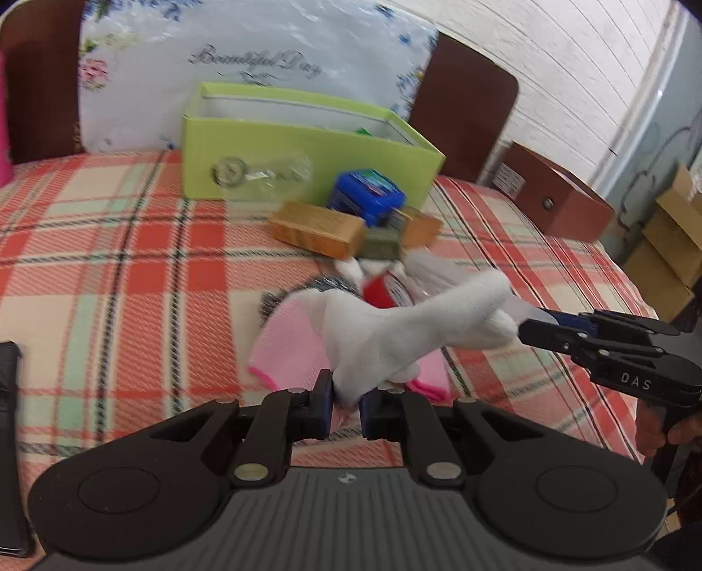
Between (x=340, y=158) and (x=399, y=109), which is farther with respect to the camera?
(x=399, y=109)

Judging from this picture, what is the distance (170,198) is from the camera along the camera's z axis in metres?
0.283

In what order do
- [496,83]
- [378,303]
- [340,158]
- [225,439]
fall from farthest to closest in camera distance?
[496,83], [340,158], [378,303], [225,439]

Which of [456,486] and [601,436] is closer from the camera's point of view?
[456,486]

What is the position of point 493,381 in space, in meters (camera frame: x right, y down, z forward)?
(0.126, 0.071, 0.252)

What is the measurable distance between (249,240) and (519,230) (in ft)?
1.439

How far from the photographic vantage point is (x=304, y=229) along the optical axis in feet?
0.877

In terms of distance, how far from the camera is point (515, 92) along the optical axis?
17.80 inches

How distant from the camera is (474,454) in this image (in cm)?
7.3

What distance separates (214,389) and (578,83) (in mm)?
850

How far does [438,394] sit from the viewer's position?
219 millimetres

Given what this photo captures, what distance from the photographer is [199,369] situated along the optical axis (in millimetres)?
188

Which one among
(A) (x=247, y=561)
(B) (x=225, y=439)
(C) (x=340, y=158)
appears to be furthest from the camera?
(C) (x=340, y=158)

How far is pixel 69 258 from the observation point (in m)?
0.199

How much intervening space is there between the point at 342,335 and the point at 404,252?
7.42 inches

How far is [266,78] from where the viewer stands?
1.132ft

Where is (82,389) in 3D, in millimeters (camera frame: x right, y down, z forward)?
(-162, 57, 146)

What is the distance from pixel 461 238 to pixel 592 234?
0.462 metres

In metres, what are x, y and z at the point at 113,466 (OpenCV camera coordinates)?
(-0.051, 0.037, 0.051)

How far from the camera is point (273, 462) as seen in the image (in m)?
0.063

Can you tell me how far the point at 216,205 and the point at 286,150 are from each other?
0.087 meters

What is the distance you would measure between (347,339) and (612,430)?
1.114 feet

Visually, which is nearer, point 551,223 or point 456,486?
point 456,486
